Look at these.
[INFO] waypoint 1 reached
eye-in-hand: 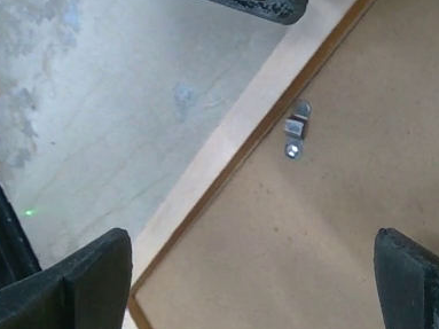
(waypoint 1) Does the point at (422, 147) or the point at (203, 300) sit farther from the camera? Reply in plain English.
Ranking the point at (422, 147) and the point at (203, 300) by depth, the farther comes out as the point at (203, 300).

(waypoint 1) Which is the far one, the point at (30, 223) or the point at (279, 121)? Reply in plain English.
Between the point at (30, 223) and the point at (279, 121), the object deeper in the scene is the point at (30, 223).

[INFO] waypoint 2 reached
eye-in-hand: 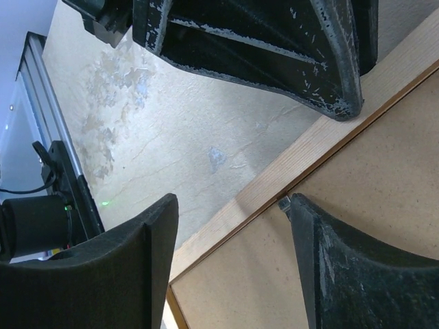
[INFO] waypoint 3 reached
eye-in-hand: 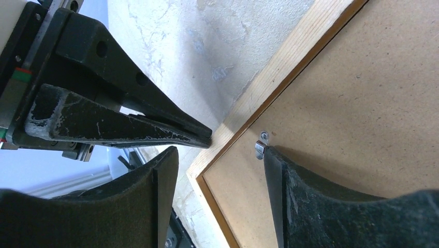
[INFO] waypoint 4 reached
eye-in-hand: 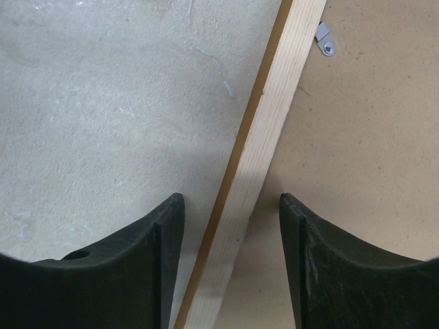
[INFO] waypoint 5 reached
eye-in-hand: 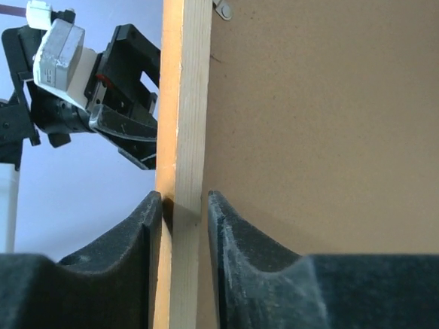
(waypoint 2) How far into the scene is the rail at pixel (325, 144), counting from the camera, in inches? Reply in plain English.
The rail at pixel (325, 144) appears at a camera distance of 5.2 in.

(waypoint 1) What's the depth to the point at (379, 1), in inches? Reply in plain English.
The point at (379, 1) appears at a camera distance of 6.3 in.

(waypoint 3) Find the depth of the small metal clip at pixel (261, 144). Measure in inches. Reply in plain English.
The depth of the small metal clip at pixel (261, 144) is 6.1 in.

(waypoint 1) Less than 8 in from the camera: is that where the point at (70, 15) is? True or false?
False

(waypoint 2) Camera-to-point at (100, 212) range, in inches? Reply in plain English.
The point at (100, 212) is at a depth of 13.0 in.

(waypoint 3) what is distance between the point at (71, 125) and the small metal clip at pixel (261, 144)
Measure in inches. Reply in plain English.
From the point at (71, 125) to the small metal clip at pixel (261, 144) it is 4.3 in.

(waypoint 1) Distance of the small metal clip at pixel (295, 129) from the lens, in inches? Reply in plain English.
The camera's distance to the small metal clip at pixel (295, 129) comes out to 7.2 in.

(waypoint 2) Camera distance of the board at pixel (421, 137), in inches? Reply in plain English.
The camera sees the board at pixel (421, 137) at a depth of 4.4 in.

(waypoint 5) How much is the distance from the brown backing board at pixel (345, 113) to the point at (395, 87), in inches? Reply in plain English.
Measured point to point, the brown backing board at pixel (345, 113) and the point at (395, 87) are 2.2 in apart.

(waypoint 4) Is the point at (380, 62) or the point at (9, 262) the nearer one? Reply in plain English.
The point at (380, 62) and the point at (9, 262) differ in depth, and the closer of them is the point at (9, 262).

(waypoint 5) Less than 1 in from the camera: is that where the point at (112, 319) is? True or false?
False

